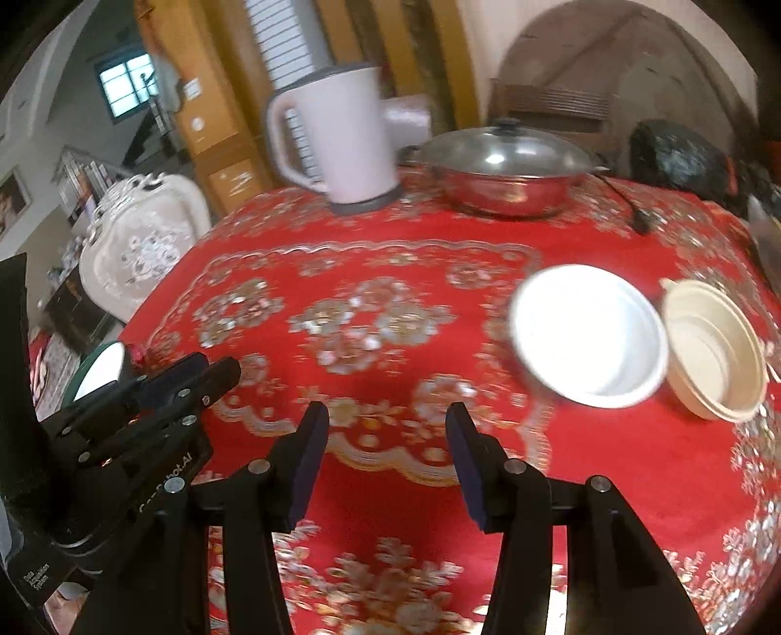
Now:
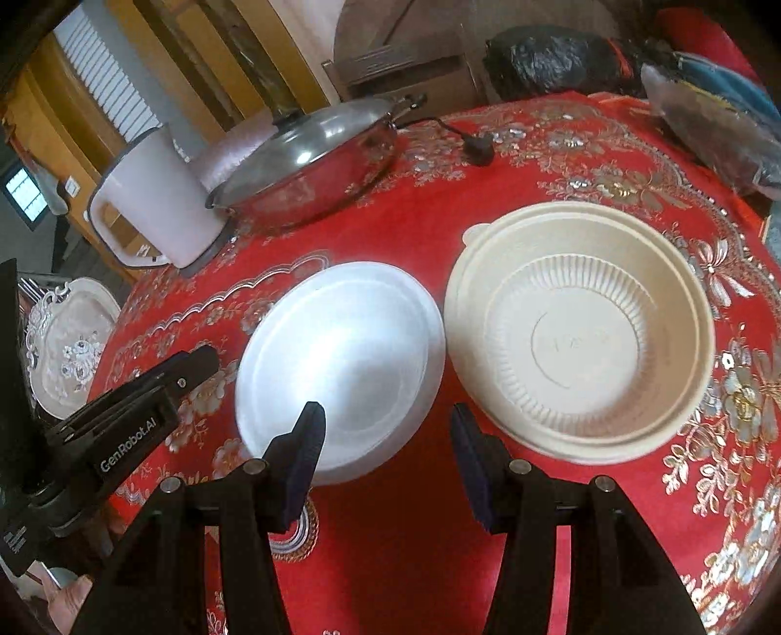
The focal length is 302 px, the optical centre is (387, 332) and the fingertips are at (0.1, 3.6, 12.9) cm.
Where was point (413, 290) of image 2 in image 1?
[645, 304]
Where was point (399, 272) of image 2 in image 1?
[637, 290]
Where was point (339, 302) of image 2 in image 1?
[590, 293]
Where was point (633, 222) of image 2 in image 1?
[741, 316]
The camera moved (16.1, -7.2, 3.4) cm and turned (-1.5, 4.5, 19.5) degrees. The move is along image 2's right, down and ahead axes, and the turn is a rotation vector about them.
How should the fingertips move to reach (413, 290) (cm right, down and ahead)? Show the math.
Match in image 1: (645, 304)
Lens distortion: too large to triangulate
Depth ≈ 15.6 cm
Right of the camera = (x - centre x) · depth / focal length = (413 - 387) · 15.6 / 302 = 1.3 cm
Down from the camera = (y - centre y) · depth / focal length = (290 - 332) · 15.6 / 302 = -2.2 cm
From the fingertips = (right, down, depth) - fingertips = (1.3, -2.2, 15.6) - (0.1, 3.6, 12.9) = (1.2, -5.8, 2.7) cm
Would closing now pinch that exact spot? no
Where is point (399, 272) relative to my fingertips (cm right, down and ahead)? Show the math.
Match in image 1: (637, 290)
Lens distortion: too large to triangulate
Depth ≈ 16.6 cm
Right of the camera = (x - centre x) · depth / focal length = (399 - 387) · 16.6 / 302 = 0.7 cm
Down from the camera = (y - centre y) · depth / focal length = (272 - 332) · 16.6 / 302 = -3.3 cm
From the fingertips = (right, down, depth) - fingertips = (0.7, -3.3, 16.6) - (0.1, 3.6, 12.9) = (0.6, -6.9, 3.7) cm
Would closing now pinch that exact spot? no
